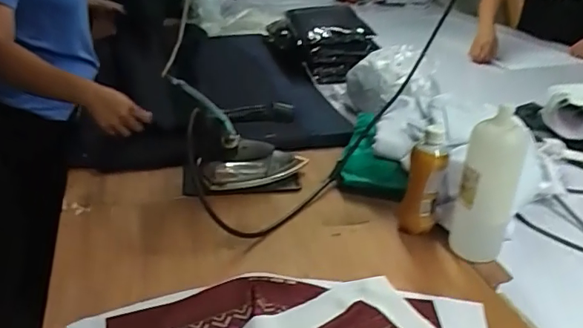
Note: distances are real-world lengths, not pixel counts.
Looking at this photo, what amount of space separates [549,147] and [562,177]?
77mm

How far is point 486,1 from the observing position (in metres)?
1.94

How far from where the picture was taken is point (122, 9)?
1.83 meters

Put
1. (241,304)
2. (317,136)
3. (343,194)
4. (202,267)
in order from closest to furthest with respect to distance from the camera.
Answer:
1. (241,304)
2. (202,267)
3. (343,194)
4. (317,136)

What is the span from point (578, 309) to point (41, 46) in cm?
120.4

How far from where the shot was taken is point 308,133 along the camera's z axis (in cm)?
110.4

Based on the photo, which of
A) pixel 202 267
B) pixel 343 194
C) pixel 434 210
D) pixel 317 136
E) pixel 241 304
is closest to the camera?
pixel 241 304

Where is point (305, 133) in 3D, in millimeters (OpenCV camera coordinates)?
(30, -65, 1096)

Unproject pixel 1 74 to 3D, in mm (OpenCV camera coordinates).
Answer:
(-642, -198, 1115)

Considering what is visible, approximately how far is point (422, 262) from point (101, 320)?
470 mm

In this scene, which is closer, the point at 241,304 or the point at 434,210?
the point at 241,304

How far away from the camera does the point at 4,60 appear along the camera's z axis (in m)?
1.08

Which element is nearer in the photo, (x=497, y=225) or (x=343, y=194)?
(x=497, y=225)

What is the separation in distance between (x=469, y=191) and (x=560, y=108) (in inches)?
24.83

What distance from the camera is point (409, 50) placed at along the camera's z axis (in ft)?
4.39

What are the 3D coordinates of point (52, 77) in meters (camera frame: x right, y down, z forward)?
(-0.476, -0.172, 1.004)

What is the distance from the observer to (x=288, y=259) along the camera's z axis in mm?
777

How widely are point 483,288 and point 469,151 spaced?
0.653 feet

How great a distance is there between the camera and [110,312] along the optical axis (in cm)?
64.0

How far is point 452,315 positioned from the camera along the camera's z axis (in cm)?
67.7

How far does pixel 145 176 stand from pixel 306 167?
310 mm

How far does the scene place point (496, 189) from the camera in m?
0.74

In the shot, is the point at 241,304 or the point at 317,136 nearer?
the point at 241,304
